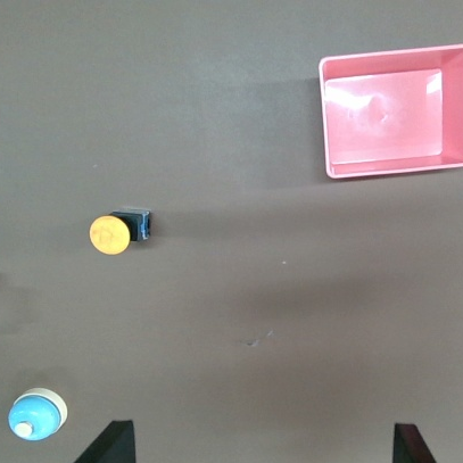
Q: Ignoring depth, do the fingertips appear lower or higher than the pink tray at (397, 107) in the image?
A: lower
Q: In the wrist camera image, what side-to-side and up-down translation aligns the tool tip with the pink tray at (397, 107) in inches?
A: right: 4.8 inches / up: 8.0 inches
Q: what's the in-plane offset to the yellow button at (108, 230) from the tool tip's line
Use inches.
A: left: 6.7 inches / up: 2.8 inches
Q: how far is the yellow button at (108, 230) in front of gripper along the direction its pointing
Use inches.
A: 10.8 inches
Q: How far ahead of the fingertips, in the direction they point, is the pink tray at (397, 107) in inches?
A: 13.2 inches
